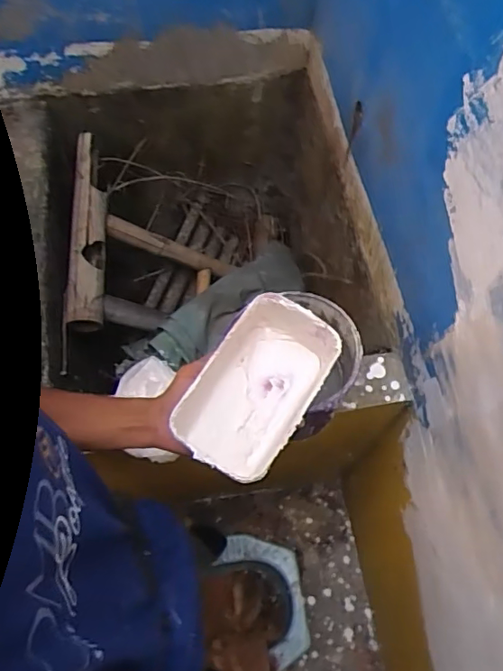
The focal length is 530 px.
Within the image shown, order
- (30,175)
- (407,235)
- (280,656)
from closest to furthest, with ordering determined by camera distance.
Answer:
(407,235) → (30,175) → (280,656)

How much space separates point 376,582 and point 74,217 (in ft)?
4.07

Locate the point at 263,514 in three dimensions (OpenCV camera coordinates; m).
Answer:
(0.036, 0.527, 1.573)

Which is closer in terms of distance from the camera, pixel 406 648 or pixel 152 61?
pixel 152 61

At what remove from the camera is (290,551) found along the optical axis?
4.940ft

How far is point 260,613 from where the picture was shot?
4.840ft

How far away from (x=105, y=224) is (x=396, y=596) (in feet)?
4.05

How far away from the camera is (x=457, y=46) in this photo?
623mm

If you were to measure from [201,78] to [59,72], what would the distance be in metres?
0.32

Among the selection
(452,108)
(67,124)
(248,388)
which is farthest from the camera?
(67,124)

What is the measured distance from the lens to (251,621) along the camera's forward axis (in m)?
1.47

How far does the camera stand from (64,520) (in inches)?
14.62

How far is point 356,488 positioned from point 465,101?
120.7 cm

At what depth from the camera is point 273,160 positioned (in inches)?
62.73

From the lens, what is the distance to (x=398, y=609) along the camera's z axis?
4.744 feet

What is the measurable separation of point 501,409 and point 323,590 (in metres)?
1.03

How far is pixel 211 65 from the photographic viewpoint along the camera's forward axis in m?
1.23

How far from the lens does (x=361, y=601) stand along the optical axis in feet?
4.86

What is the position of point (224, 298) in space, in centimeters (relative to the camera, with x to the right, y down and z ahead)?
(-6.2, -8.5, 124.4)

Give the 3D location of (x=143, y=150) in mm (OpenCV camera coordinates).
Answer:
(-271, -466, 1345)

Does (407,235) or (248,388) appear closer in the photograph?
(248,388)

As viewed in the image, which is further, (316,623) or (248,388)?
(316,623)

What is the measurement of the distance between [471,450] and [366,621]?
93.5 centimetres
